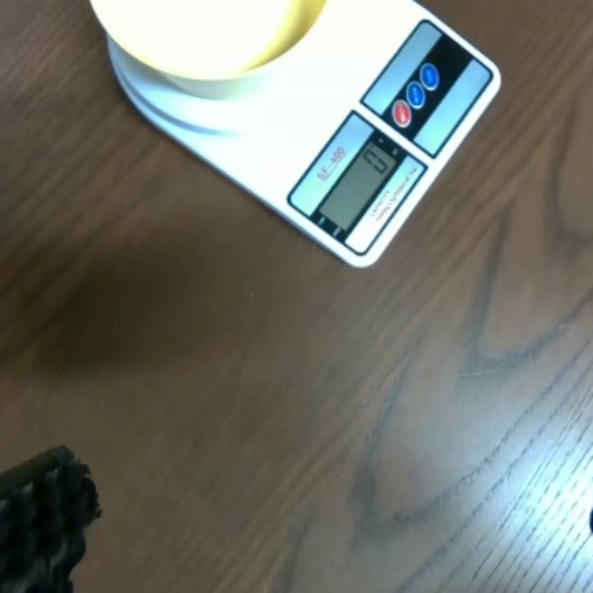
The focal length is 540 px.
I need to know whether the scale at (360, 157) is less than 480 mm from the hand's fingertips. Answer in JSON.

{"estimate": true}

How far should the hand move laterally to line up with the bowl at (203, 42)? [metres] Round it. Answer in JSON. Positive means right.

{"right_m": -0.08}

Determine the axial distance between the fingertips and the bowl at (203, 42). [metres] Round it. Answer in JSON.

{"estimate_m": 0.25}

